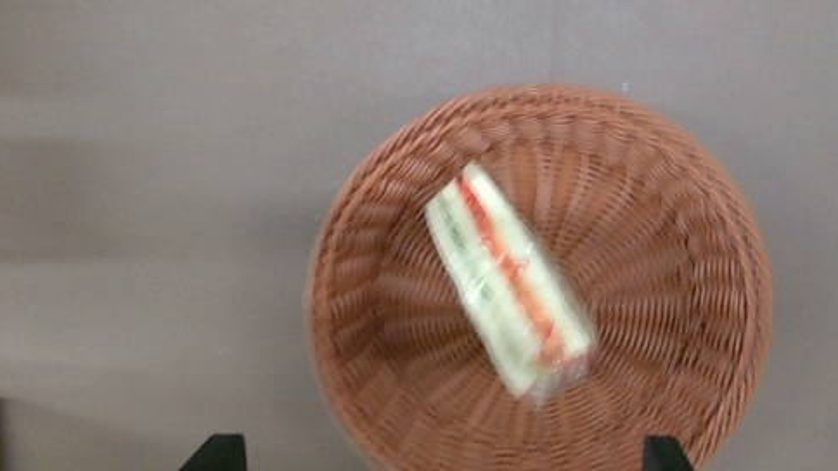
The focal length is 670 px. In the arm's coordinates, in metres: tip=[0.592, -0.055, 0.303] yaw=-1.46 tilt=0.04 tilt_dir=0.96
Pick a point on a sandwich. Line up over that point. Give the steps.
Sandwich: at (506, 277)
Where the gripper would land: (487, 266)
Error right in the image ≈ 0.011 m
Error up in the image ≈ -0.005 m
Image right, in the arm's axes = (cos(yaw), sin(yaw)) = (cos(-1.46), sin(-1.46)) = (0.111, -0.994)
Image up, in the arm's axes = (-sin(yaw), cos(yaw)) = (0.994, 0.111)
Move = error right * image right + error up * image up = 0.011 * (0.111, -0.994) + (-0.005) * (0.994, 0.111) = (-0.004, -0.011) m
Goal = tip + move = (0.592, -0.055) + (-0.004, -0.011) = (0.588, -0.066) m
Length of the move = sqrt((-0.004)^2 + (-0.011)^2) = 0.012 m
Lined up to begin with (within 0.02 m)? 0.012 < 0.02, so yes
